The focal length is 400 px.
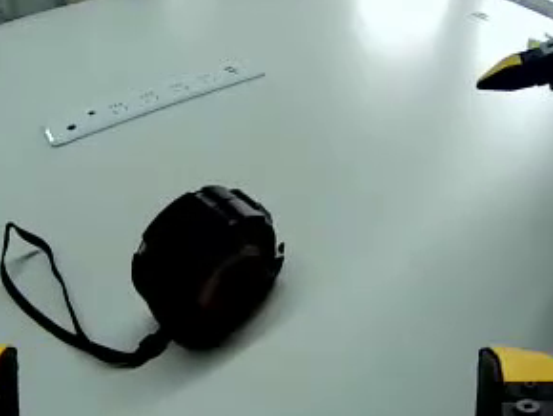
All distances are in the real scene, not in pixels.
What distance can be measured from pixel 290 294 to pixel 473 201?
21.4cm

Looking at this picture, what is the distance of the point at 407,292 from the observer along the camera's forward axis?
0.923 feet

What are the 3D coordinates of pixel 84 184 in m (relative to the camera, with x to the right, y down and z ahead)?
(-0.174, -0.019, 0.337)

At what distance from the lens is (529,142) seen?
465 mm

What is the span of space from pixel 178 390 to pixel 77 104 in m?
0.373

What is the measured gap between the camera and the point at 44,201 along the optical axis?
0.314 m

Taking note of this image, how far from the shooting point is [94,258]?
279 mm

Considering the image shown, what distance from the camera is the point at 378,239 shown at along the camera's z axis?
0.320m

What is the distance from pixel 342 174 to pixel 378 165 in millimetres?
45

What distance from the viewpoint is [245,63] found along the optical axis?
21.62 inches

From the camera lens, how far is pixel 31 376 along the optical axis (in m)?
0.203

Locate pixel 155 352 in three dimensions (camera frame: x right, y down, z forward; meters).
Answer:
(-0.074, 0.090, 0.231)

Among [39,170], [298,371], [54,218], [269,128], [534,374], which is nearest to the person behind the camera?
[534,374]

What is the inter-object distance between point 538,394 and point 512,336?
0.218m

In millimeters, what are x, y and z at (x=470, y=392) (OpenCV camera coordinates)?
(126, 123, 222)

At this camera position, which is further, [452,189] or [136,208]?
[452,189]

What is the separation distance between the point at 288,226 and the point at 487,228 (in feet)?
0.608

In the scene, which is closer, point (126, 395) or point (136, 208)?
point (126, 395)

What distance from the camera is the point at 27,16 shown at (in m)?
0.762

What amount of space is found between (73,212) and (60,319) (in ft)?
0.348

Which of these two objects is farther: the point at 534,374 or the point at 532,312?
the point at 532,312

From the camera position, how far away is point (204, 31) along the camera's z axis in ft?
2.148

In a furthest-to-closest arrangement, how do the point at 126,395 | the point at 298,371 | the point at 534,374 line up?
the point at 298,371 → the point at 126,395 → the point at 534,374
